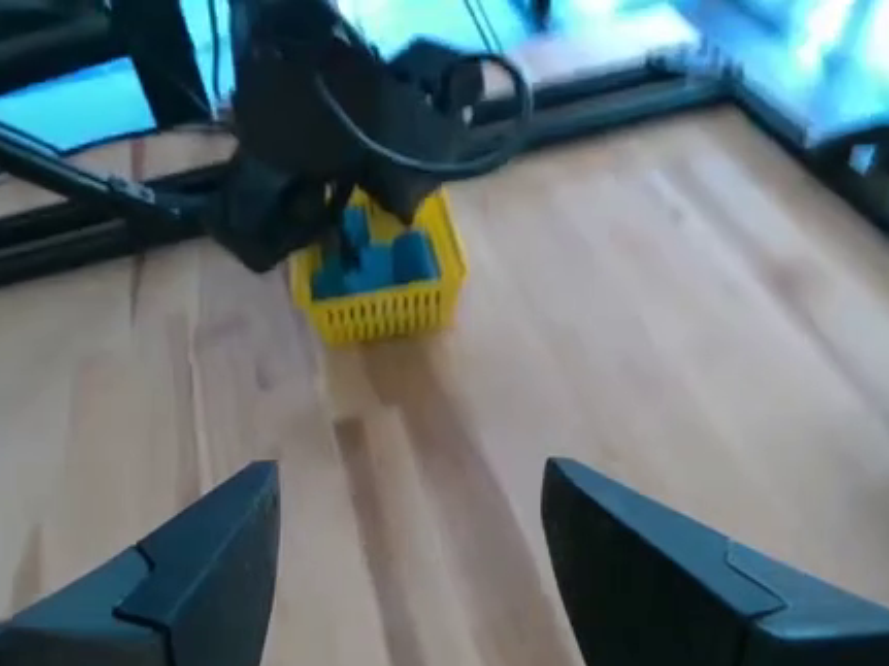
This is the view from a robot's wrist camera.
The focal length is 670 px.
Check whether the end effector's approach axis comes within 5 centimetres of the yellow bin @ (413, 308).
No

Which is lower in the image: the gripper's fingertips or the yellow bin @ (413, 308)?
The gripper's fingertips

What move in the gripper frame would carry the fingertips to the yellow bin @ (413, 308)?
Right by 2.6 centimetres, down by 6.3 centimetres, forward by 34.3 centimetres

